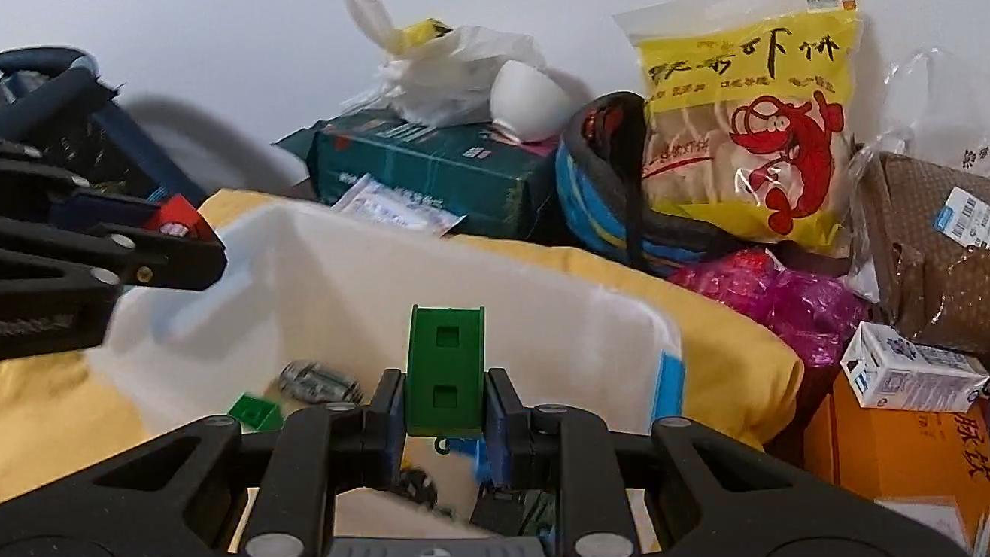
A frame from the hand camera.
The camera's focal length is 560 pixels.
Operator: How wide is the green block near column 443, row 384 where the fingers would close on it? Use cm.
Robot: 2.0 cm
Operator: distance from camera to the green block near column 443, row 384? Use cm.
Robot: 14.3 cm
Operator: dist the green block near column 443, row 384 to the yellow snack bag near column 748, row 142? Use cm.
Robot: 42.7 cm
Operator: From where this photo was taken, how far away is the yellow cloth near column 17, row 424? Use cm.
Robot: 32.6 cm
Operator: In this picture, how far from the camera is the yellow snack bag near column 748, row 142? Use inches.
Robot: 17.5 in
